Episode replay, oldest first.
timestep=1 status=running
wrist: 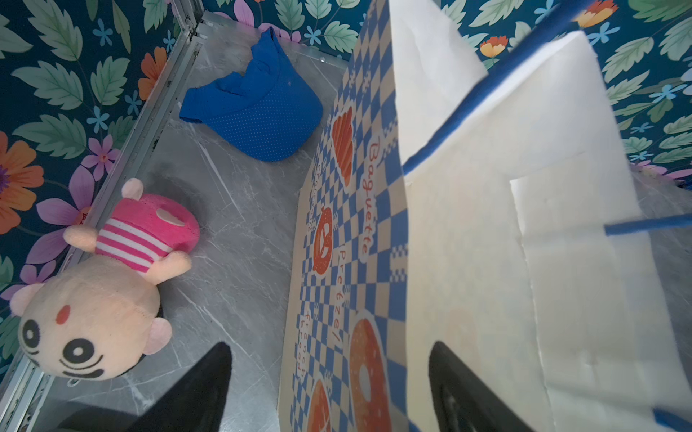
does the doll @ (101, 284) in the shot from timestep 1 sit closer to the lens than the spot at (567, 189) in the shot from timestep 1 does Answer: no
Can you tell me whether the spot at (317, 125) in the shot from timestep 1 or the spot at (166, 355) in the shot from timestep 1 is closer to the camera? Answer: spot at (166, 355) in the shot from timestep 1
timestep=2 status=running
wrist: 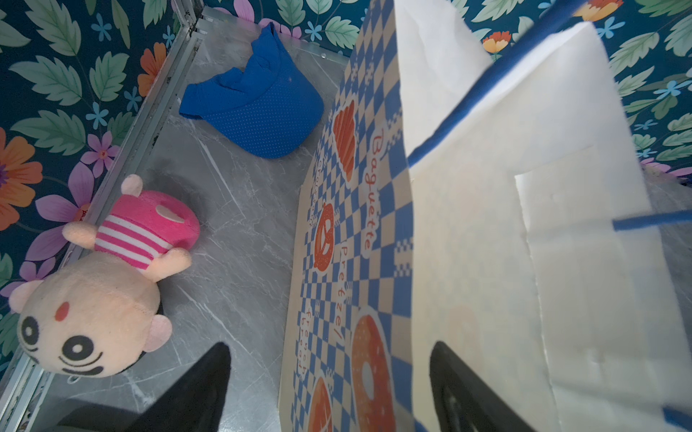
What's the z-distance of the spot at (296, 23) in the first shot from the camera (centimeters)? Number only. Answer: 43.0
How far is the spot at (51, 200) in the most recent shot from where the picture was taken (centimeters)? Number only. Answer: 29.8
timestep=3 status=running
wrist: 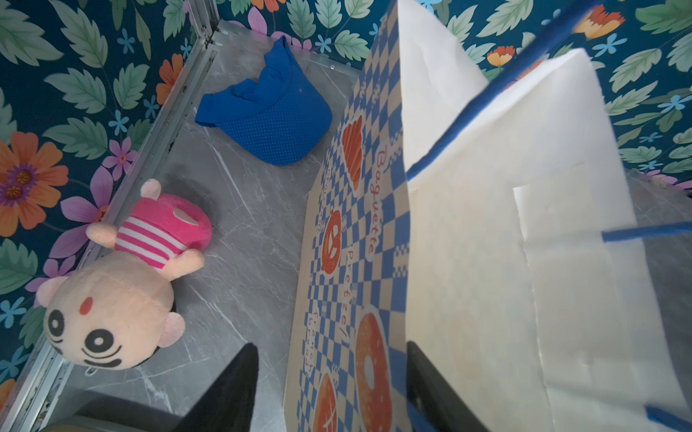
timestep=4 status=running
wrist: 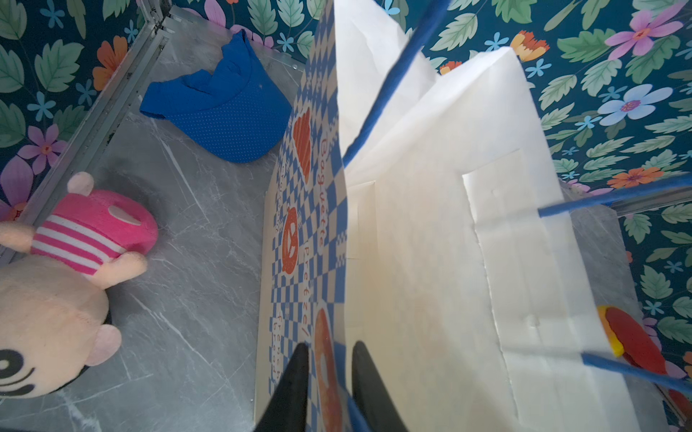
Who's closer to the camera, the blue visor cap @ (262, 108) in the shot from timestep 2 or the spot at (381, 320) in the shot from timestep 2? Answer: spot at (381, 320) in the shot from timestep 2
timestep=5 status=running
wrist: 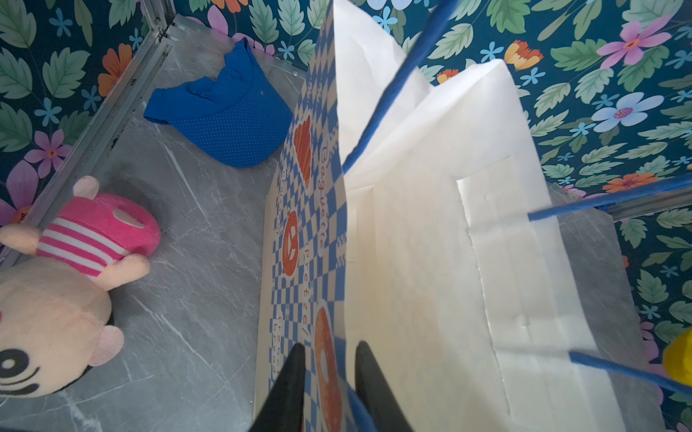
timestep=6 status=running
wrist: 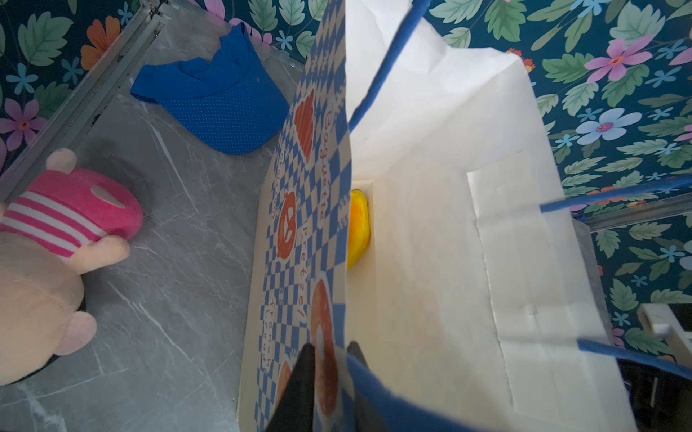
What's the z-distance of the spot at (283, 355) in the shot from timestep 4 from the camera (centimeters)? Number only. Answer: 18.0
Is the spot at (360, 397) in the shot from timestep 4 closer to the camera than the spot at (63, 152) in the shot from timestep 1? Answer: yes
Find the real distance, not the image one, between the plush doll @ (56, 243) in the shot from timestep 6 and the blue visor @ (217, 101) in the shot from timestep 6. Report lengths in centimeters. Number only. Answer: 22.8
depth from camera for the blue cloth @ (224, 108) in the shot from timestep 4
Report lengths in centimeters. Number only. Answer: 34.3
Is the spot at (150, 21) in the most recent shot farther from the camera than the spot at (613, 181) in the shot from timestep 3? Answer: yes
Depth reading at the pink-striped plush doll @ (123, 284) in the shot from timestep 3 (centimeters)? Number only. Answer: 23.2
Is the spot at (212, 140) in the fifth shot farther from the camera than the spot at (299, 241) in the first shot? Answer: yes
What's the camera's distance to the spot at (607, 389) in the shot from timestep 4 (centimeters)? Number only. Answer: 11.4
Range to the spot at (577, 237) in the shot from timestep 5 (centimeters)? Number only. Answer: 58.9
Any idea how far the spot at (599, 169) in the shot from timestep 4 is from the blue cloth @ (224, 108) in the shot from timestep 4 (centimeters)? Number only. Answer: 84.8
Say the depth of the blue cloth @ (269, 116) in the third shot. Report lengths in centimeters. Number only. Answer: 36.2
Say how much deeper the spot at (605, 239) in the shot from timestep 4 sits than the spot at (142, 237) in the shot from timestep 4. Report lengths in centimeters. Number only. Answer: 34.4
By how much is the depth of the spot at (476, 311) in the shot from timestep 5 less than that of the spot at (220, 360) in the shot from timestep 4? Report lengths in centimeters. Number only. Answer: 12.3
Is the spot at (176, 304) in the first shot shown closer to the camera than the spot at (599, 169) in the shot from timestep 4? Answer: yes
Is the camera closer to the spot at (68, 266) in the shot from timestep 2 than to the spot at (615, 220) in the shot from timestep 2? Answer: no
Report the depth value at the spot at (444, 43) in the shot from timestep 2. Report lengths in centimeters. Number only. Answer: 12.9
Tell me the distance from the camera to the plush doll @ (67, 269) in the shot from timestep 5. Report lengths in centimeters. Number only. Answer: 22.2
